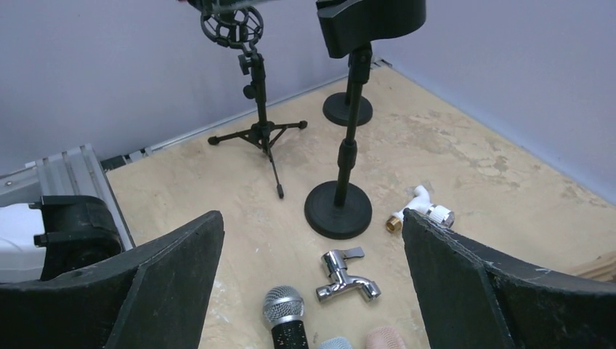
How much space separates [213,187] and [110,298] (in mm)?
487

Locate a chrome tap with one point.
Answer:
[346,280]

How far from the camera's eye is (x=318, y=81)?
82.8 centimetres

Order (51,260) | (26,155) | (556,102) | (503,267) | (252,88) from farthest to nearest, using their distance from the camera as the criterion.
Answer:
(556,102) > (26,155) > (252,88) > (51,260) > (503,267)

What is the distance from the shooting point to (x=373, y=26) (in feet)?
0.930

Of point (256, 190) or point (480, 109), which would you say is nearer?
point (256, 190)

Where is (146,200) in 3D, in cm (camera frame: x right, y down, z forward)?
(-27.6, 3.5, 51.6)

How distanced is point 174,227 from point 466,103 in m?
0.673

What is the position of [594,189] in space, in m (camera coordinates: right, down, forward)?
(0.522, 0.020, 0.580)

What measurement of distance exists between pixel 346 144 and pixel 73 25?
0.436 meters

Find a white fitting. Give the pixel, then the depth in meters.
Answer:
[418, 201], 0.512 meters

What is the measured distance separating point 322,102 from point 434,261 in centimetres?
64.2

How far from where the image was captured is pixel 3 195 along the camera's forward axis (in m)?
0.501

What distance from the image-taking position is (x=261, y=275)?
1.445 ft

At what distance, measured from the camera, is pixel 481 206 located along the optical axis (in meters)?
0.541

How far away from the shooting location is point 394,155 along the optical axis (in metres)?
0.615

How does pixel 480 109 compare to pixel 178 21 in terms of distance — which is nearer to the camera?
pixel 178 21

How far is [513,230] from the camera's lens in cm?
51.0

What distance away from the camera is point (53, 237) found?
291mm
